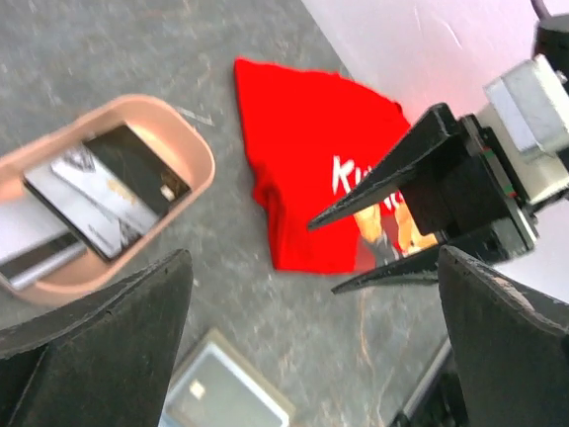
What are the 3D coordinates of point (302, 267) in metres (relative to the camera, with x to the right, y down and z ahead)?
(0.020, 0.056, 0.448)

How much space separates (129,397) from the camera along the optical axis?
10.3cm

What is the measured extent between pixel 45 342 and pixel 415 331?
0.51 metres

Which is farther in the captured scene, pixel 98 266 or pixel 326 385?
pixel 326 385

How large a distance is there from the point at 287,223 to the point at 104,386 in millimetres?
351

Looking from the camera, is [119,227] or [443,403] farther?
[443,403]

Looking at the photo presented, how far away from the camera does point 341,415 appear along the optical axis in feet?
1.32

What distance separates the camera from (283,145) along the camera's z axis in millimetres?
511

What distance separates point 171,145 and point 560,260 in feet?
2.03

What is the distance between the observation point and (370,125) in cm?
63.5

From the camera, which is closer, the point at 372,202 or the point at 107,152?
the point at 372,202

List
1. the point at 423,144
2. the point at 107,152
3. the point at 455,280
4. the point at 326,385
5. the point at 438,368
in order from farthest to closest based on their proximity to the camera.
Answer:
the point at 438,368 > the point at 326,385 > the point at 107,152 > the point at 423,144 > the point at 455,280

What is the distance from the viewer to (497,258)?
0.725ft

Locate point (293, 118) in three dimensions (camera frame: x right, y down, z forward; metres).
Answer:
(0.013, -0.122, 0.546)

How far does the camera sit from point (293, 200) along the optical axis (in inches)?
18.01

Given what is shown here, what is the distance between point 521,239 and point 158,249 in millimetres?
279

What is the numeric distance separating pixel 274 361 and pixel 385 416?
0.14m

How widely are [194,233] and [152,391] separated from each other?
0.946 ft

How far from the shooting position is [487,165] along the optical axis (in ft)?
0.74

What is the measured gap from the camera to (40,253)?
0.28 m

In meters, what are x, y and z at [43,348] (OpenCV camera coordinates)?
(-0.039, 0.022, 0.073)

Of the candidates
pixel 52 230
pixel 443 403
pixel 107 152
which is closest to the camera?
pixel 52 230

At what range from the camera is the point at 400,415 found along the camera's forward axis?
0.45 meters
